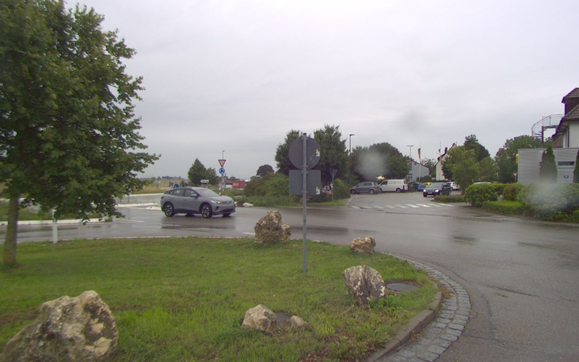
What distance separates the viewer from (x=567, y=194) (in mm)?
16838

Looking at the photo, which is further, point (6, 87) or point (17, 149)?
point (17, 149)

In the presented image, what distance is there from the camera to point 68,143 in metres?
7.07

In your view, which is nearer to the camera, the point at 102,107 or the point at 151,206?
the point at 102,107

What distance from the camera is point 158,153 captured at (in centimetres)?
893

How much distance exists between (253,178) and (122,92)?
111ft

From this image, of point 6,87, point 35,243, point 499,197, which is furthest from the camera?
point 499,197

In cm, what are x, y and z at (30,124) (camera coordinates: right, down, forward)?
(-512, -107, 766)

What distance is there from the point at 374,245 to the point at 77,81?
7867 mm

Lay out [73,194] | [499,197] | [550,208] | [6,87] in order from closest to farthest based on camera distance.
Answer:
[6,87], [73,194], [550,208], [499,197]

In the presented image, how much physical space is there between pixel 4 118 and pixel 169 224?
35.6 ft

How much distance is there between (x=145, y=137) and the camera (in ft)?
29.3

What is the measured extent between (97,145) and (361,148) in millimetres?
51922

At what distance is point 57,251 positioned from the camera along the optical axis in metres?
11.2

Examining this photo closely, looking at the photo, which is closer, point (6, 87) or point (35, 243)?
point (6, 87)

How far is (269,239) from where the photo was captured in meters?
10.6

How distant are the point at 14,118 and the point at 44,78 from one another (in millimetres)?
915

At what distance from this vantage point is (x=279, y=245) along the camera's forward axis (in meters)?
10.3

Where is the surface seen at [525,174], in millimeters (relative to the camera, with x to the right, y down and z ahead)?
(18739, -461, 29777)

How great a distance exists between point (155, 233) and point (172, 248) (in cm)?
407

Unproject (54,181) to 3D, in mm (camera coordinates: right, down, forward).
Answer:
(-4704, 10, 7750)

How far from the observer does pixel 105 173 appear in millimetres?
8173

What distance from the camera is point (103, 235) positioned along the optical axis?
47.8 feet
